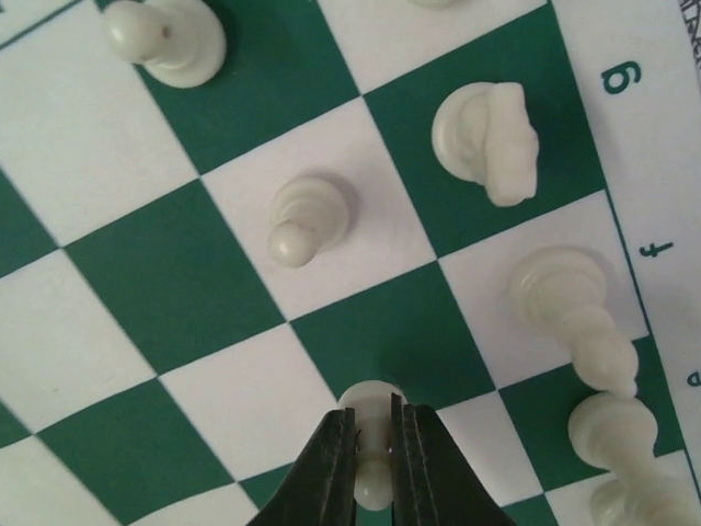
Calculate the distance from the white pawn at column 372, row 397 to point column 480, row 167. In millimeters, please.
Best guess: 50 mm.
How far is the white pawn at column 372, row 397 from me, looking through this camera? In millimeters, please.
I'd estimate 95 mm.
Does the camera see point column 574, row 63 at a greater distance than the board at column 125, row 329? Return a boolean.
false
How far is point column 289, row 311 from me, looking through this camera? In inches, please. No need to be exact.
Close to 4 in.
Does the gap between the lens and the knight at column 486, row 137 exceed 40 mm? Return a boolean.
true
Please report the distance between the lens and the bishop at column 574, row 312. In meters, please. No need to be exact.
I'd estimate 0.08 m.
